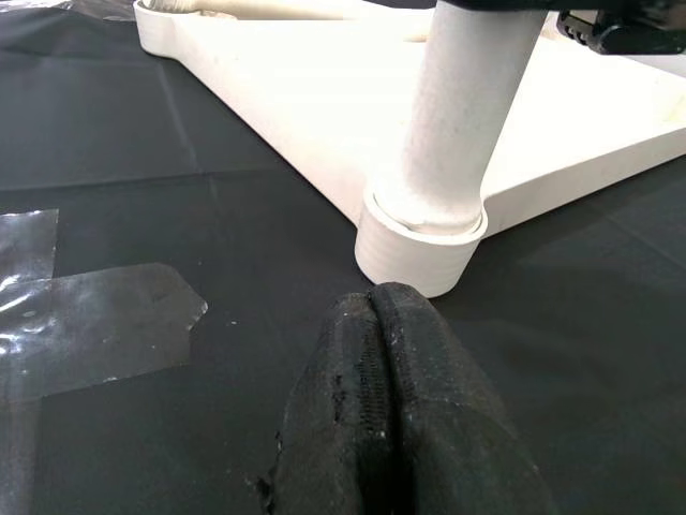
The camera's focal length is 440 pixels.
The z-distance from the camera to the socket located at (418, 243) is 18 cm.
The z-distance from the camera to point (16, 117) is 26 cm.
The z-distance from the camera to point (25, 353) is 15 cm.
